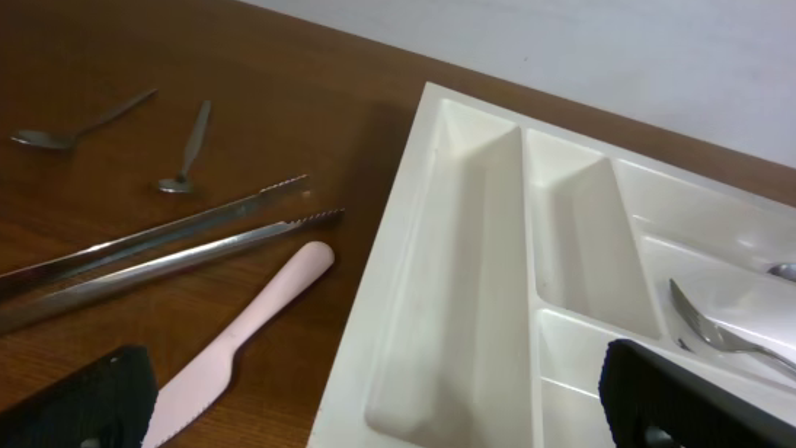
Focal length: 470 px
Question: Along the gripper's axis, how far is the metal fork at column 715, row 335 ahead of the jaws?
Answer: roughly 19.2 cm

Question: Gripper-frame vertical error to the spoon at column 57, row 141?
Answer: down: 3.4 cm

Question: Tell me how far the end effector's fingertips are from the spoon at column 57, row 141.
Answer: roughly 33.0 cm

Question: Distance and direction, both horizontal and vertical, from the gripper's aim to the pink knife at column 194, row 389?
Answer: left: 8.8 cm, down: 10.7 cm

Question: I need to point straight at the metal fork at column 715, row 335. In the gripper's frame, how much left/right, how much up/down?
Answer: right: 24.3 cm, down: 16.6 cm

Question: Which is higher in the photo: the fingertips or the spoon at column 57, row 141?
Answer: the spoon at column 57, row 141

